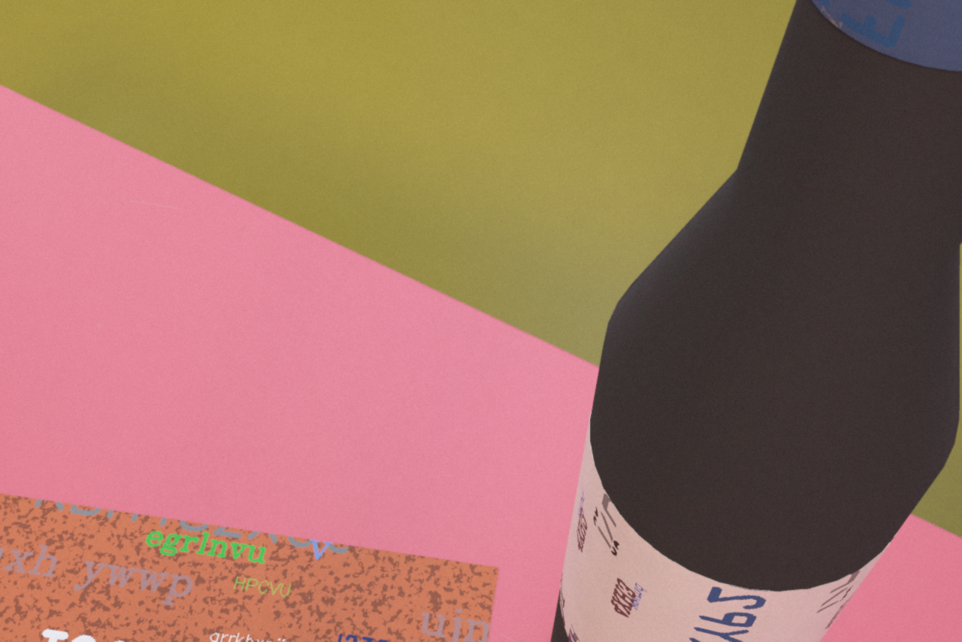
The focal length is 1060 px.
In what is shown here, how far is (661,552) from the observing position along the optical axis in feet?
0.607

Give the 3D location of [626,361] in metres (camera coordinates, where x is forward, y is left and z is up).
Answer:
(0.173, -0.024, -0.007)

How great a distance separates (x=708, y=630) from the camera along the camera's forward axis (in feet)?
0.650

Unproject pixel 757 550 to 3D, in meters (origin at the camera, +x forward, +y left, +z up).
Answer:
(0.171, -0.044, -0.037)

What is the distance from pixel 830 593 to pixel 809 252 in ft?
0.254

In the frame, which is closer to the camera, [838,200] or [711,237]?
[838,200]

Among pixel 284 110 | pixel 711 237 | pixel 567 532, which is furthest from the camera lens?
pixel 284 110

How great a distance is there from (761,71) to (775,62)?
1363mm

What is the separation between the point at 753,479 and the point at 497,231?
1.086 metres

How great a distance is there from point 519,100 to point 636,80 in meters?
0.160

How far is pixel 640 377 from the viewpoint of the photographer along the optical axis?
0.555ft

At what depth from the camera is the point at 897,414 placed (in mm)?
154

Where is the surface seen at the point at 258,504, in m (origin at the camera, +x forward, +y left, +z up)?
(0.318, 0.067, -0.055)

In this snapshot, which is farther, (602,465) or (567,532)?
(567,532)

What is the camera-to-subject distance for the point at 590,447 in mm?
199

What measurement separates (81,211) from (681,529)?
0.947 feet

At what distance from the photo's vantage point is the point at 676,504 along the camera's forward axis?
172 mm

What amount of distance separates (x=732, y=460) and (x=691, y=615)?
0.049m

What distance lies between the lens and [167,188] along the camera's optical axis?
0.397m

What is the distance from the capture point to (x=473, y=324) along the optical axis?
0.361 meters

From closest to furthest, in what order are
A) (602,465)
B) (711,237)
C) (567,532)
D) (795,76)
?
(795,76), (711,237), (602,465), (567,532)

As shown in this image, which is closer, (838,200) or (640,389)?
(838,200)

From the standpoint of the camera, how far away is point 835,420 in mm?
152
